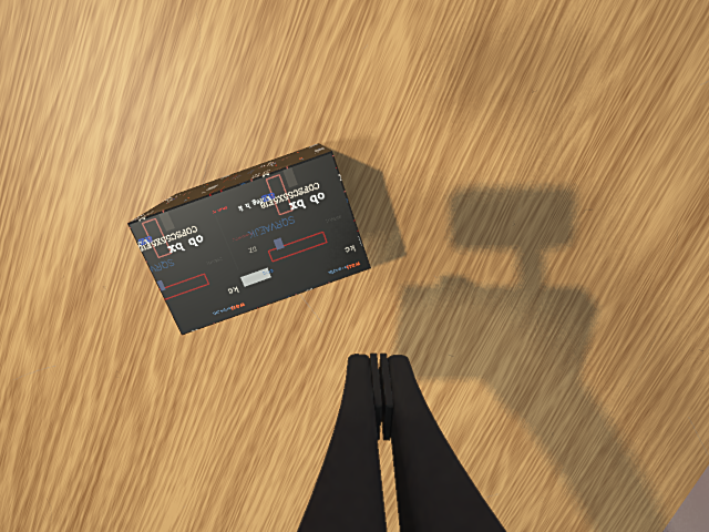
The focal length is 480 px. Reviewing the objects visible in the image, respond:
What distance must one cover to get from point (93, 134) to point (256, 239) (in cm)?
13.6

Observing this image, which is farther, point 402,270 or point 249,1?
point 402,270

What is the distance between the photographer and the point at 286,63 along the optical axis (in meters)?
0.264

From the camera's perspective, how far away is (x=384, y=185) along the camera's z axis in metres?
0.291

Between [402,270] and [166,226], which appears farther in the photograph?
[402,270]

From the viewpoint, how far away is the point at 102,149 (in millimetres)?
263

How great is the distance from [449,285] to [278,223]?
153 millimetres

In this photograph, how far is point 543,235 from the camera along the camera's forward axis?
1.031 feet

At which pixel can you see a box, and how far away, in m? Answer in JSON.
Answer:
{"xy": [252, 238], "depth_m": 0.198}

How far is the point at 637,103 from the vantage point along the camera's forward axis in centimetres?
29.8

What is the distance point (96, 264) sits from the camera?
280 mm

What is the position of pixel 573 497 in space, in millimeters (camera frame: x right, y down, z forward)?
(171, 182, 381)

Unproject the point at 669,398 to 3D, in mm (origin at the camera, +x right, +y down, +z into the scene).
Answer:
(235, 99, 366)

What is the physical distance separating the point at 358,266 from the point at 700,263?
0.879 feet

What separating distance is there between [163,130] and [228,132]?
0.119ft

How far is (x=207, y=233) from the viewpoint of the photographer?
195 mm

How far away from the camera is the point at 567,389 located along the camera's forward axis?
35.1 cm

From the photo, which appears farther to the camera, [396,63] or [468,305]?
[468,305]
